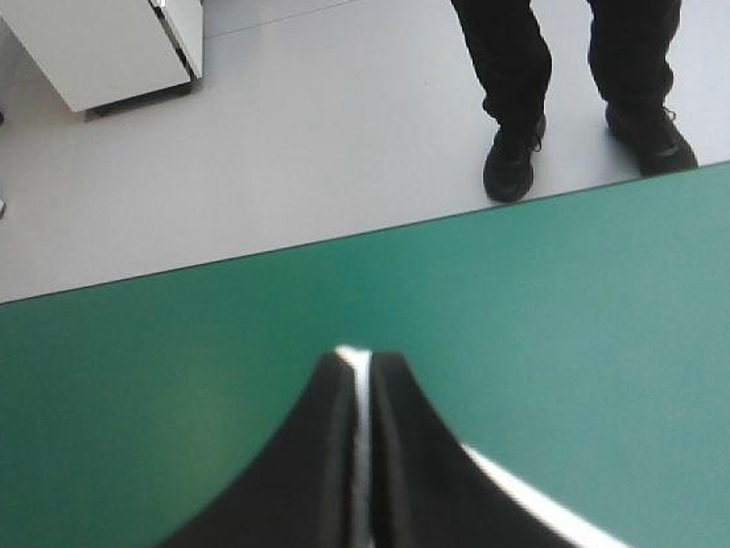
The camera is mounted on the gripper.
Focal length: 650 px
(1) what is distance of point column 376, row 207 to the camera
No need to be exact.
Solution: ~1.44 m.
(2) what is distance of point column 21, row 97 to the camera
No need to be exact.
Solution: ~2.02 m.
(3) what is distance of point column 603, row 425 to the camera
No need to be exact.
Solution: ~0.35 m.
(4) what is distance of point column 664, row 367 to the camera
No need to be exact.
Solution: ~0.37 m.
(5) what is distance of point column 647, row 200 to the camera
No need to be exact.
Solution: ~0.43 m.
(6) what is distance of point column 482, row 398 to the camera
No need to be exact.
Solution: ~0.38 m.
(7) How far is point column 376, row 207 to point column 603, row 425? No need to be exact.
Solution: ~1.11 m.
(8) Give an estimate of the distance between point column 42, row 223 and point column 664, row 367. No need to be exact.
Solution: ~1.63 m.
